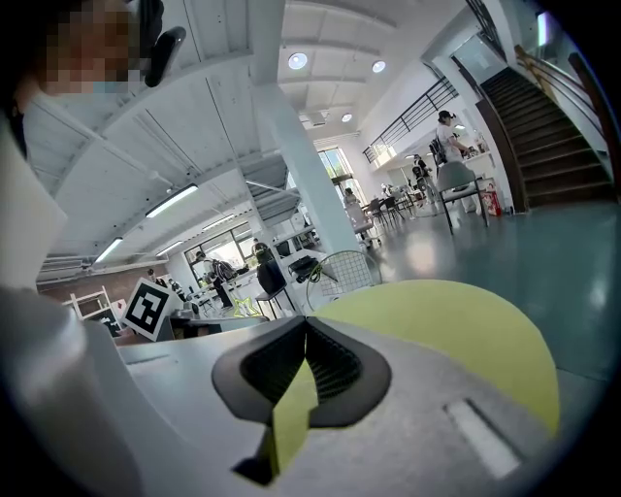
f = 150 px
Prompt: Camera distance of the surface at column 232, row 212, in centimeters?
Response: Roughly 413.4 cm from the viewpoint.

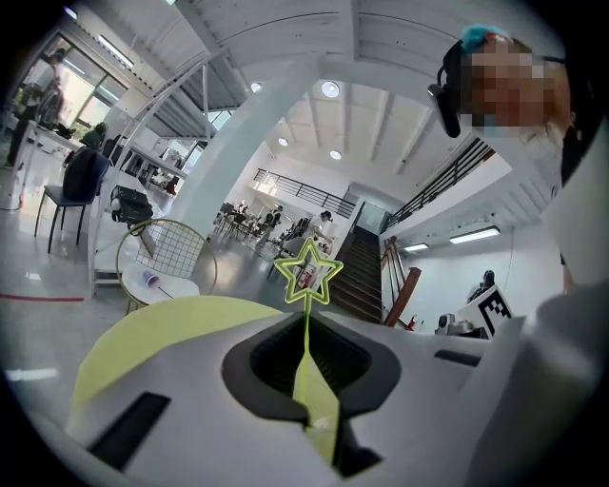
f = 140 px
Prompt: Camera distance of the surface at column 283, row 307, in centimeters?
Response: Roughly 155.7 cm from the viewpoint.

